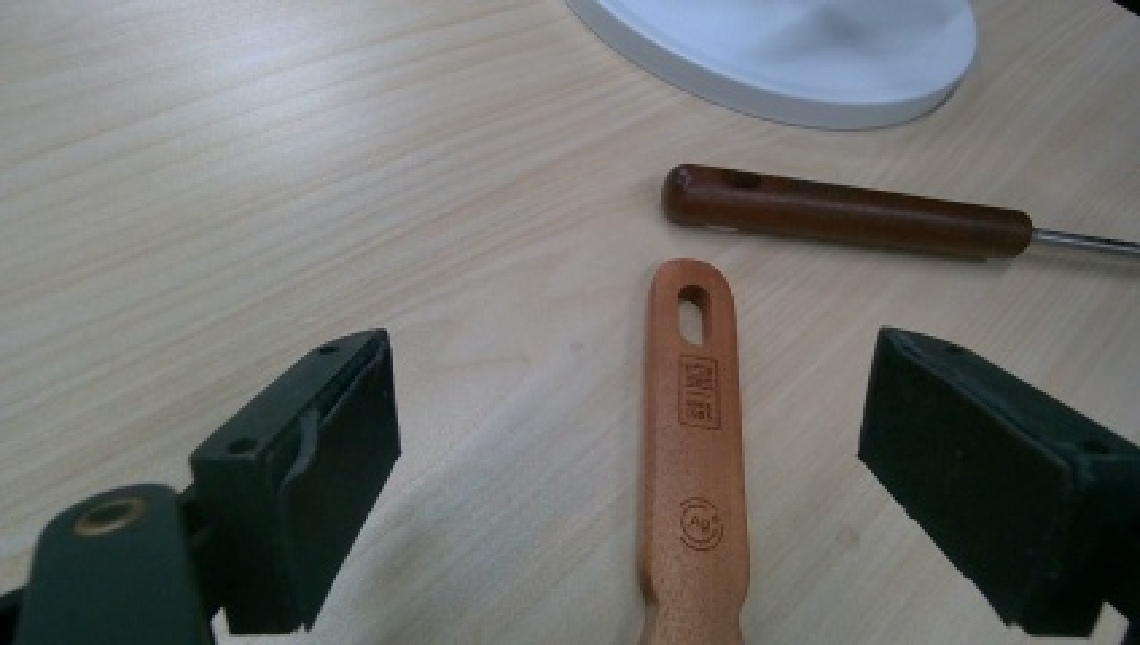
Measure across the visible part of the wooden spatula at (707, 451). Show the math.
Actual size ~ 2.5 cm
Edge pixels: (646, 451), (743, 451)
Size in pixels = 743 - 646 = 97 px
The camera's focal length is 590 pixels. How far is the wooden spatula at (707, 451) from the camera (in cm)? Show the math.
Distance = focal length * actual size / size in pixels = 590 * 2.5 / 97 = 15.2 cm
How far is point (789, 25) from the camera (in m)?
0.25
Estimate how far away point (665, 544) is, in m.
0.13
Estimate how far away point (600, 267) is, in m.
0.18
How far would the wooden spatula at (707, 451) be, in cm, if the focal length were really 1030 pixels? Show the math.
Distance = focal length * actual size / size in pixels = 1030 * 2.5 / 97 = 26.5 cm
